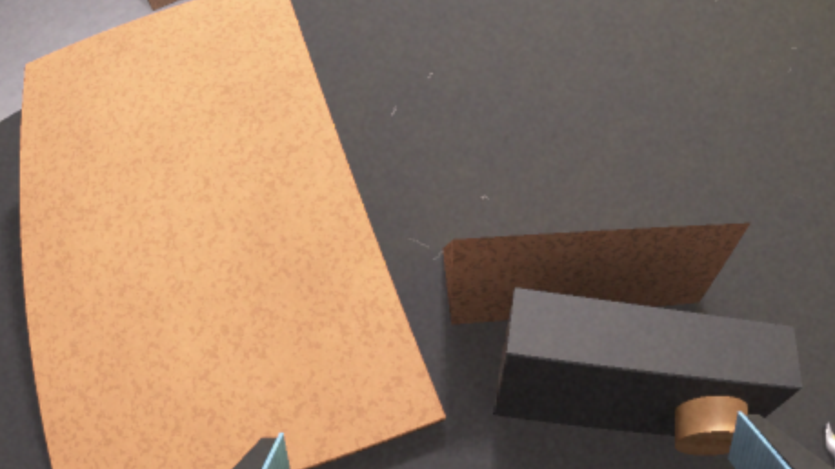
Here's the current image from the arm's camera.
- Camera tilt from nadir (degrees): 38
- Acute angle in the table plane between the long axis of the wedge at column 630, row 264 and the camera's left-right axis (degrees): 3
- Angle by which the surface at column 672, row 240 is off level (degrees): 90
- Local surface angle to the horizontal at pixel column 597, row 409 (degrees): 90
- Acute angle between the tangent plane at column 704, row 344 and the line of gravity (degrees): 90
